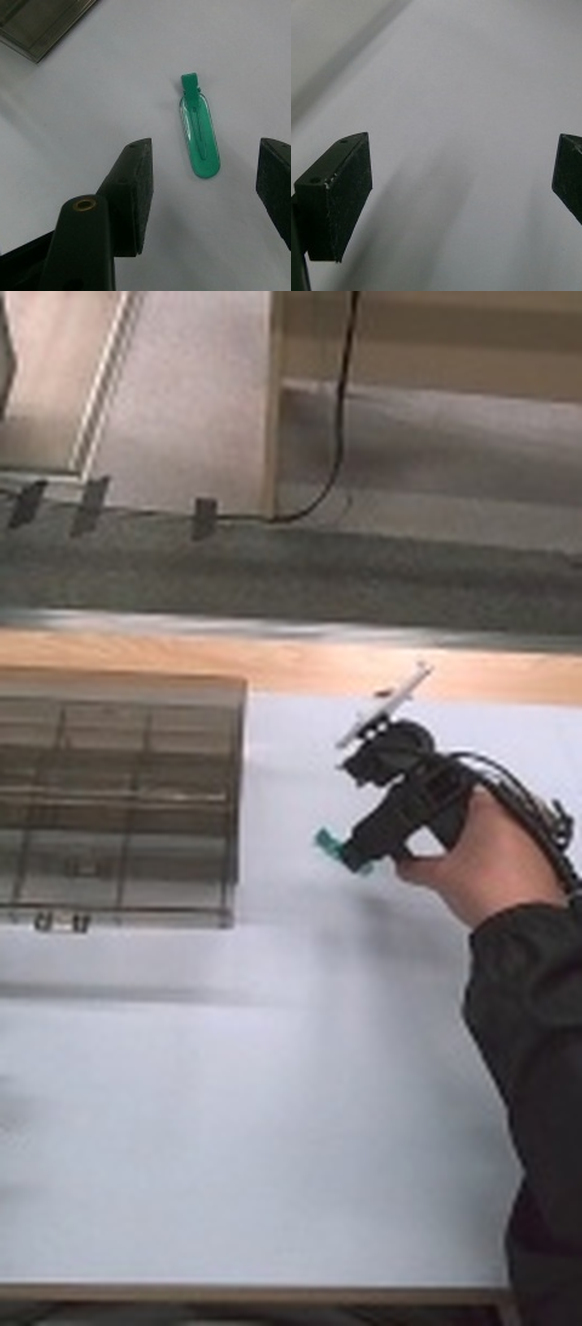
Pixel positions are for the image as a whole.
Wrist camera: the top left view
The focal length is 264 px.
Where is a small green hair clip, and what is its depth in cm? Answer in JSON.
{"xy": [199, 135], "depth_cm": 13.7}
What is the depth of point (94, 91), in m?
0.143
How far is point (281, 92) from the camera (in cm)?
14.0
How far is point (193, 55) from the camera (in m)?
0.142
